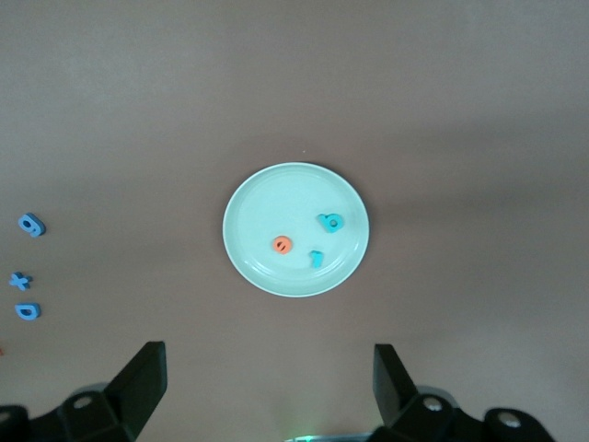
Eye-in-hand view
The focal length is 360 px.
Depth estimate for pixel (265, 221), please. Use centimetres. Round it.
The depth is 50 centimetres.
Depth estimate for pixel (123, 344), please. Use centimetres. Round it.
The depth is 60 centimetres.
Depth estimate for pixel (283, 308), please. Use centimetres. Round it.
The depth is 56 centimetres.
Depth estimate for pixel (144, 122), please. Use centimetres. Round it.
The depth is 46 centimetres.
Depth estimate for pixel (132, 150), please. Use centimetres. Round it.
The depth is 48 centimetres.
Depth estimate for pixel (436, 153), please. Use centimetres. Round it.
The depth is 47 centimetres.
